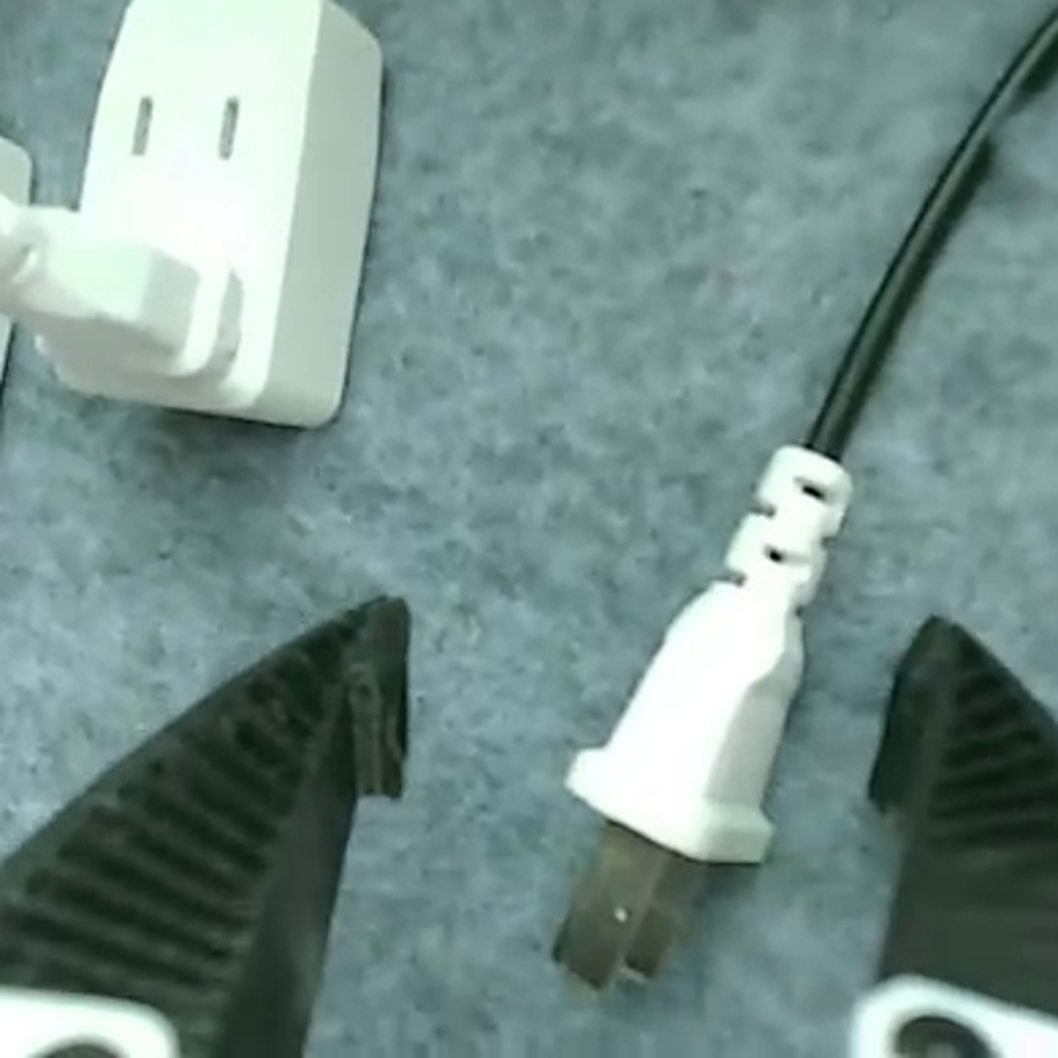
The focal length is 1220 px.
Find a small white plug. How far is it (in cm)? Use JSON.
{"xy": [682, 771], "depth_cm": 10.6}
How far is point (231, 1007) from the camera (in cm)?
7.7
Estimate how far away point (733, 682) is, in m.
0.109
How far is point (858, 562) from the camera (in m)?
0.121
